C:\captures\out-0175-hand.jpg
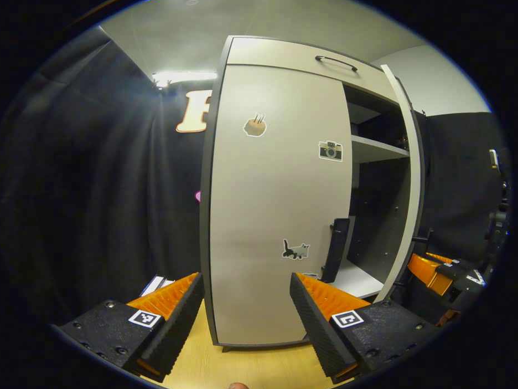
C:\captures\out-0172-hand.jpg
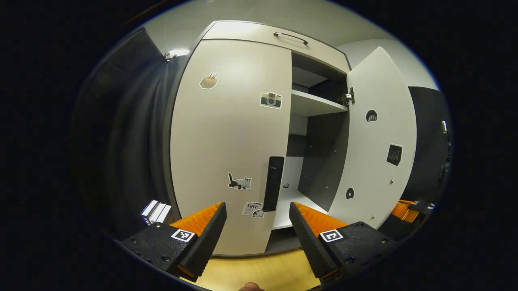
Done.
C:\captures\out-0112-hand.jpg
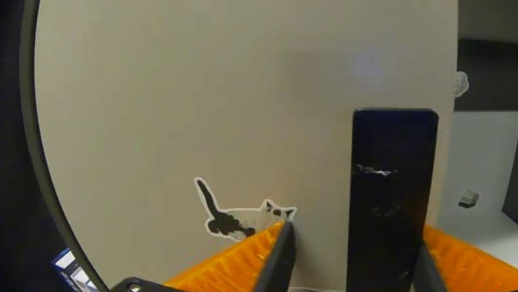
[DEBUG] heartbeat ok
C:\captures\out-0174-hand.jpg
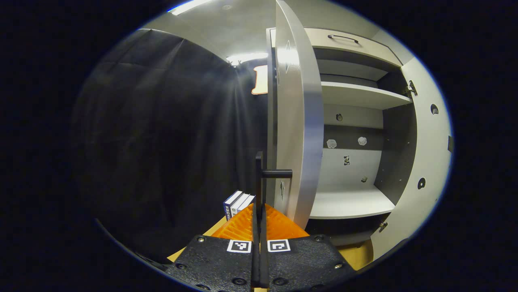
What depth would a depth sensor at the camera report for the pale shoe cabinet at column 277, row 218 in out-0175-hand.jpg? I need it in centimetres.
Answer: 29.4
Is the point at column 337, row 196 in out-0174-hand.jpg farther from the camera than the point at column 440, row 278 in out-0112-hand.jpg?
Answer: Yes
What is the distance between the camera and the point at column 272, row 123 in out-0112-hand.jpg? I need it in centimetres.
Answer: 14.3
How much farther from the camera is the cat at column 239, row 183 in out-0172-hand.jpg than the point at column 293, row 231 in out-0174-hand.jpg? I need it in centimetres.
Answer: 19.0
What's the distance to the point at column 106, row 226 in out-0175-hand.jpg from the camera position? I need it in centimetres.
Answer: 51.0
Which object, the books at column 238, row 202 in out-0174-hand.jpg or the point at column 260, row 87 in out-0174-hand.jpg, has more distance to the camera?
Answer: point at column 260, row 87 in out-0174-hand.jpg
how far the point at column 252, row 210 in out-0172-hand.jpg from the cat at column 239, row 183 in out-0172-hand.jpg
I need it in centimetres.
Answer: 9.6
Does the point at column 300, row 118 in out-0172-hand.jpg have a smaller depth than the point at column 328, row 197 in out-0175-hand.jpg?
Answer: No
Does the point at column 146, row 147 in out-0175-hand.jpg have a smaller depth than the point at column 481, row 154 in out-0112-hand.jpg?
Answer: No
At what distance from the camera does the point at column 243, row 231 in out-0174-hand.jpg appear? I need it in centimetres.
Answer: 8.1
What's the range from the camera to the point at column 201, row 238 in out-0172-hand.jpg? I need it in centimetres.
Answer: 6.6
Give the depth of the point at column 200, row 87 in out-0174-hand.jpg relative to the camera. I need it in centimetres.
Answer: 64.8
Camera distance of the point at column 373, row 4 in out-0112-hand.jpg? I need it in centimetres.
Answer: 11.4
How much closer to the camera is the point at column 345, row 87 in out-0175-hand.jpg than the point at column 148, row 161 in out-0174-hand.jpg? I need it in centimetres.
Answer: 11.0
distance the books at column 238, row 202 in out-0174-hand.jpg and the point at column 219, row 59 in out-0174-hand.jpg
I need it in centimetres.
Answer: 107.8
